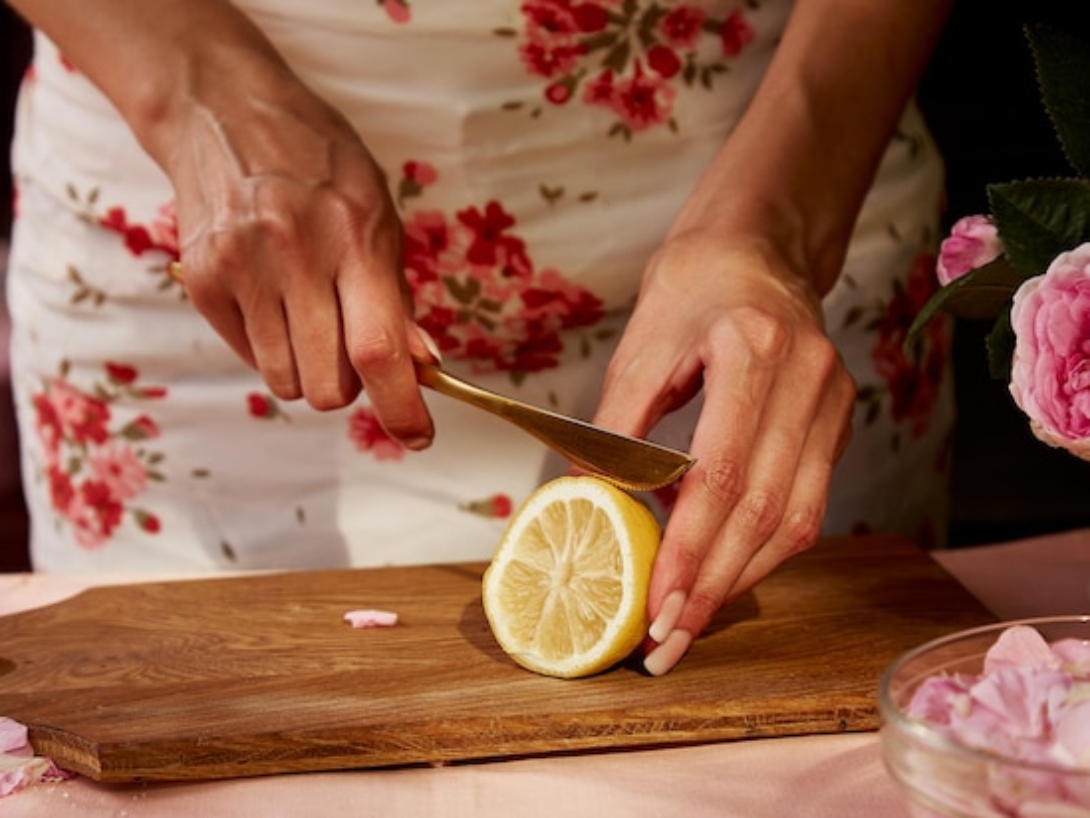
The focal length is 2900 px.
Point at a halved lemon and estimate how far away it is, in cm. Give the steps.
Position in the image: (572, 578)
Edges: (541, 672), (604, 481)
Span in pixels = √((604 − 541)² + (672 − 481)²) = 201 px
Actual span ≈ 6.7 cm
Depth = focal length × actual span ÷ span in pixels = 2900 × 6.7 ÷ 201 = 96.7 cm
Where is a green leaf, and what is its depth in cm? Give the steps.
Position in the image: (967, 298)
Edges: (906, 334), (1015, 271)
Span in pixels = √((1015 − 906)² + (334 − 271)²) = 126 px
Actual span ≈ 4.1 cm
Depth = focal length × actual span ÷ span in pixels = 2900 × 4.1 ÷ 126 = 94.4 cm
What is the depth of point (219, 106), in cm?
101.0
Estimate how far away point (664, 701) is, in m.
0.923
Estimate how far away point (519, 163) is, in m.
1.133
